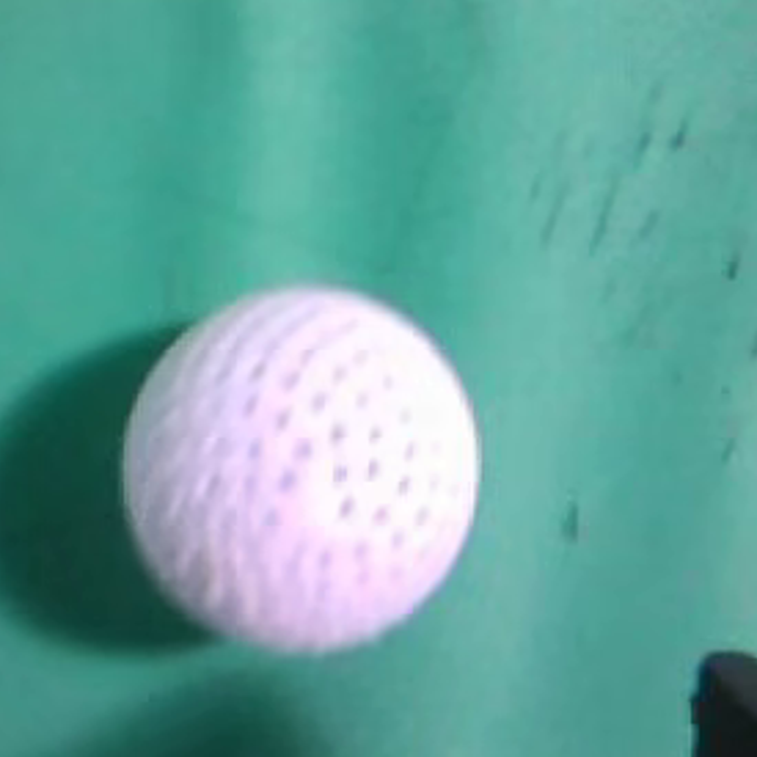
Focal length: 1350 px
Q: How wide should I open the fingers to get around the white dimpled ball? A rough figure will do.
A: 4 cm
Q: Tell me the distance between the camera and the white dimpled ball. A rough figure will do.
A: 14 cm
